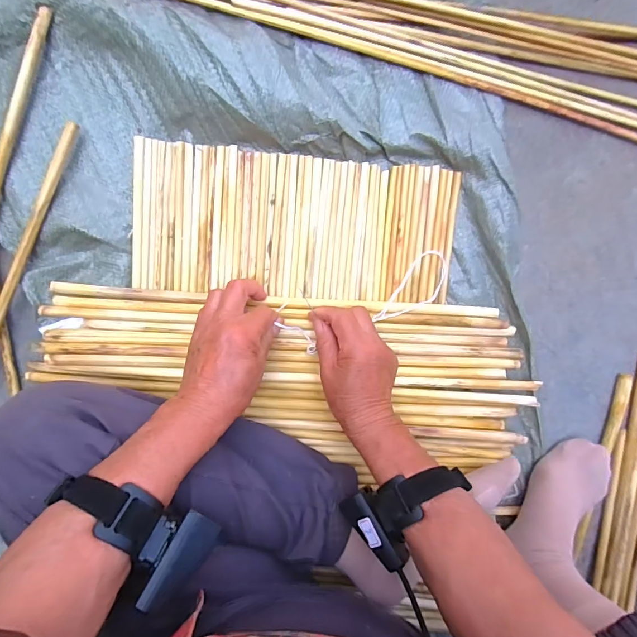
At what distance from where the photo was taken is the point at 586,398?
48.0 cm

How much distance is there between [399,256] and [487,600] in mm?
296

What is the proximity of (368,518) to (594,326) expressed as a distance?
0.331m

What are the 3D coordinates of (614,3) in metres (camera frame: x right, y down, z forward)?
(0.284, -0.303, 0.427)

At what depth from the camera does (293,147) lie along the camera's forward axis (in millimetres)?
405

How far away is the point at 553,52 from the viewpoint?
418 millimetres

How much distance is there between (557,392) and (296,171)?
0.373 m

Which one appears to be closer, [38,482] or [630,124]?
[38,482]

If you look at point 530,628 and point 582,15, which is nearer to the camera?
point 530,628

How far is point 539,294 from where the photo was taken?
1.497 ft

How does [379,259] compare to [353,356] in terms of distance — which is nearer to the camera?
[353,356]

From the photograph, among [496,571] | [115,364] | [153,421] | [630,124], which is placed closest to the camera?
[496,571]

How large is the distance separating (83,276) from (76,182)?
8.8 cm

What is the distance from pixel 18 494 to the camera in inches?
11.33

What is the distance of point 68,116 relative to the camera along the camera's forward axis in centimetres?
38.1

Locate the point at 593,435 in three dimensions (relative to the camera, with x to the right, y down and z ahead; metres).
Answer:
(0.315, 0.135, 0.483)

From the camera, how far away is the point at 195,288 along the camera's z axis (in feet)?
1.358

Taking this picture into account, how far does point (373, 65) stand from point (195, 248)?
245mm

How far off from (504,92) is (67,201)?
0.431m

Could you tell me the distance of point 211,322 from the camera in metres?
0.352

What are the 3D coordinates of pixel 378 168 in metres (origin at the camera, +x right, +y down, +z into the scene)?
(0.058, -0.147, 0.418)

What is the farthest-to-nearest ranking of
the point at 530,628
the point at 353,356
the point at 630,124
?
1. the point at 630,124
2. the point at 353,356
3. the point at 530,628

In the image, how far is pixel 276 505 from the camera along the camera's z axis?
36.4cm
